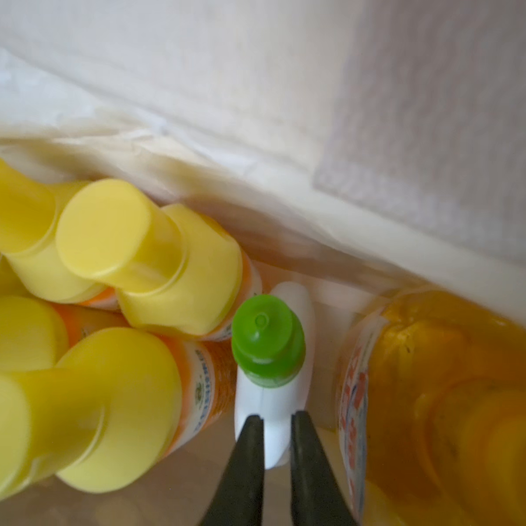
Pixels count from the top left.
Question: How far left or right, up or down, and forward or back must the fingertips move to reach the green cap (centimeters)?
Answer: Relative to the jaws and in their own frame, the green cap is 0.4 centimetres to the left, 2.1 centimetres up and 1.9 centimetres forward.

